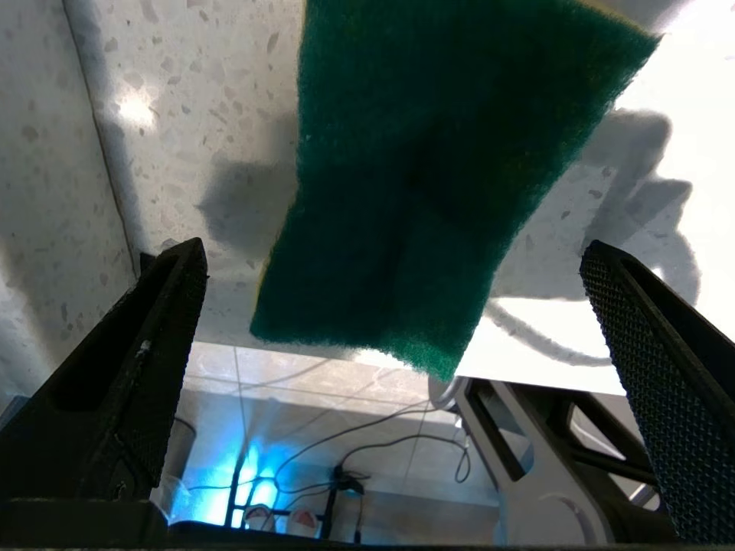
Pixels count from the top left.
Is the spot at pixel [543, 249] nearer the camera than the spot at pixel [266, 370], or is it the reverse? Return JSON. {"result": "spot at pixel [543, 249]"}
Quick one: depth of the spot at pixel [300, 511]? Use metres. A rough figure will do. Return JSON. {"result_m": 2.16}
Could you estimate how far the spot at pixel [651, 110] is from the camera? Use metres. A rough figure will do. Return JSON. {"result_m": 0.11}
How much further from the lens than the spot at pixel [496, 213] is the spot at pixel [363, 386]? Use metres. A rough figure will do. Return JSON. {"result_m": 1.62}
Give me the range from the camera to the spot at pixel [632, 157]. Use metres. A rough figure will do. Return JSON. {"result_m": 0.12}
